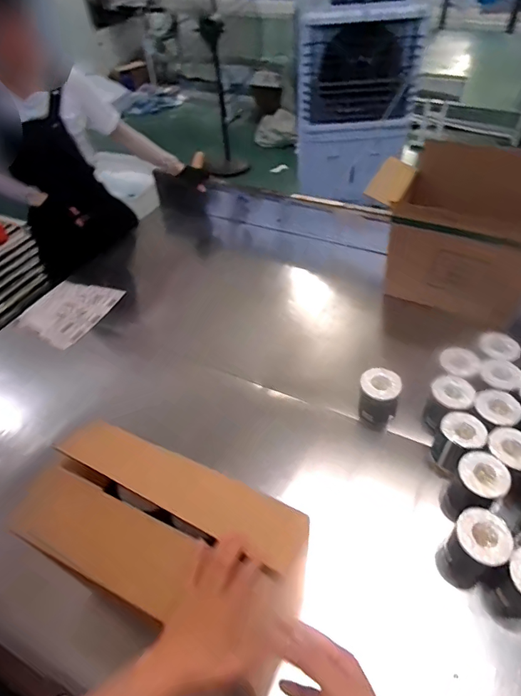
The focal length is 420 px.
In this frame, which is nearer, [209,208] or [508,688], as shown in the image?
[508,688]

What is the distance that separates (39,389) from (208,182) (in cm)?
100.7

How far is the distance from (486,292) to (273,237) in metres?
1.06

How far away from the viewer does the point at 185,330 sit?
1.97 metres

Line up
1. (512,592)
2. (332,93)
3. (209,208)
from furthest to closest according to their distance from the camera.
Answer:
(332,93) → (209,208) → (512,592)

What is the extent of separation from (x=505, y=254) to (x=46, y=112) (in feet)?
4.71

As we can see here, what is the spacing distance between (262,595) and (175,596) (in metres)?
0.10

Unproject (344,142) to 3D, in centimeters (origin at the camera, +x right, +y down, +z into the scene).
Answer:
(48.5, -118.9, 245.8)

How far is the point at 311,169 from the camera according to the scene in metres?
2.58

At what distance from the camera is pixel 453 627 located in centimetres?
81.3

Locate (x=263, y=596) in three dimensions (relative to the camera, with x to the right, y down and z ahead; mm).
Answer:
(4, 303, 518)

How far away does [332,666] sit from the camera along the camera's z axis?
1.290 feet

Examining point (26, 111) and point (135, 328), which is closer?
point (26, 111)

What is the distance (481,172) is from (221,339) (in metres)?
1.33

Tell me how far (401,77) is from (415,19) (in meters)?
0.25

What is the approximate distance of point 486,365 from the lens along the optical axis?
3.288 ft

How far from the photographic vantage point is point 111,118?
1.50 metres

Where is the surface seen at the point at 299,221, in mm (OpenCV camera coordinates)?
(178, -574, 1930)

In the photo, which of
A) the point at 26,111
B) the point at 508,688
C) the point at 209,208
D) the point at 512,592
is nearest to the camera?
the point at 508,688

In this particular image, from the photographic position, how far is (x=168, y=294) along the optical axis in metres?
1.91

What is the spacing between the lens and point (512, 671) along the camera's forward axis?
0.71 m

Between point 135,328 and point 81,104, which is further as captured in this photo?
point 135,328

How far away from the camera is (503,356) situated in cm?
101.8
